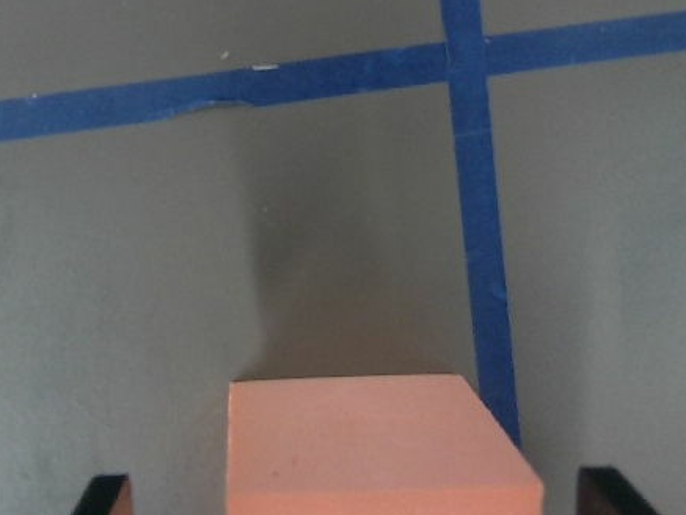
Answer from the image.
Q: From the wrist camera view, how far is the orange block from the fingertips in millimeters?
A: Roughly 29 mm.
